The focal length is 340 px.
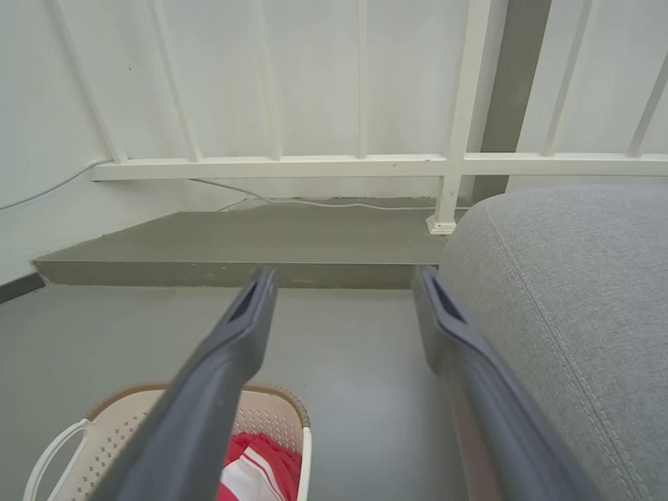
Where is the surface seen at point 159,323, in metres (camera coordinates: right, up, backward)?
(-0.369, -0.157, -0.719)

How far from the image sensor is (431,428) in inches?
20.15

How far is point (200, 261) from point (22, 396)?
39.7 centimetres

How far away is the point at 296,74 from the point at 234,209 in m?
0.407

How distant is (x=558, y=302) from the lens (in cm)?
28.3

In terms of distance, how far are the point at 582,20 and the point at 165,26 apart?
0.764 m

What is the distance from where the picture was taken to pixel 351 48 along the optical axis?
2.692 ft

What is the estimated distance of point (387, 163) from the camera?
0.746 m

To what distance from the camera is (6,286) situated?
0.790 meters

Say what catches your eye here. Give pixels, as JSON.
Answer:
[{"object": "basket", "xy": [116, 435]}]

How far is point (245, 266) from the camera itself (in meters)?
0.769

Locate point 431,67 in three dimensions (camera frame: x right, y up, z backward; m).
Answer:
(0.243, 0.458, -0.847)

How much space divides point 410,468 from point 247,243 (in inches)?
22.72

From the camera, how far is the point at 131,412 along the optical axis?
437 millimetres

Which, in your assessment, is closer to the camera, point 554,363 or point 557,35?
point 554,363

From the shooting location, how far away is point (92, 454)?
407 mm

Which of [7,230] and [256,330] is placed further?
[7,230]

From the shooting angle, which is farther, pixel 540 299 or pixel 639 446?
pixel 540 299
